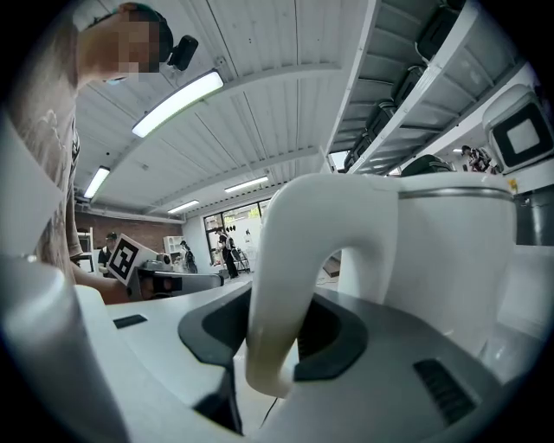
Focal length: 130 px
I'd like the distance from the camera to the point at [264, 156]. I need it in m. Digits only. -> 2.916
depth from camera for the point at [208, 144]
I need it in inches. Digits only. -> 80.5
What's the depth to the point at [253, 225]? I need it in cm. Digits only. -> 477.0
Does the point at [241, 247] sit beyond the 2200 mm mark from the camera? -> yep
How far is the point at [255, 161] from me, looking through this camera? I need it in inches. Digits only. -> 119.9
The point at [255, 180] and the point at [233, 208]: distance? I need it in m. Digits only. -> 2.009
